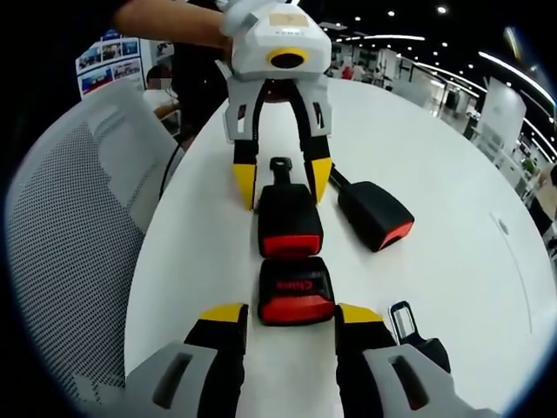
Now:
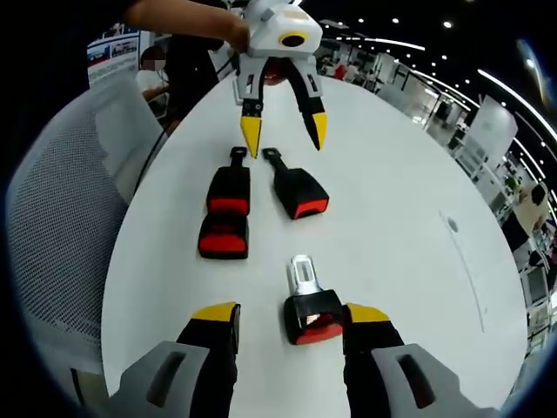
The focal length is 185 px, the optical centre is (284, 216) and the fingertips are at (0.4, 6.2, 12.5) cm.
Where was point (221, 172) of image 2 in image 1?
[266, 194]
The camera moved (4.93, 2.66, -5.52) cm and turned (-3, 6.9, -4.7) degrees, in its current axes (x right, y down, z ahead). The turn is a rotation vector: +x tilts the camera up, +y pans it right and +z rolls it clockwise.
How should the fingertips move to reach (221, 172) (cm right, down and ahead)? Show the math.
Same point in image 1: (266, 194)
Lens distortion: too large to triangulate
Depth by eye ~ 22.3 cm
Right of the camera ~ -8.0 cm
Down from the camera ~ -5.6 cm
Offset = (right, down, depth) - fingertips = (-8.0, -5.6, 22.3) - (0.4, 6.2, 12.5) = (-8.4, -11.8, 9.8) cm
Between the fingers? no
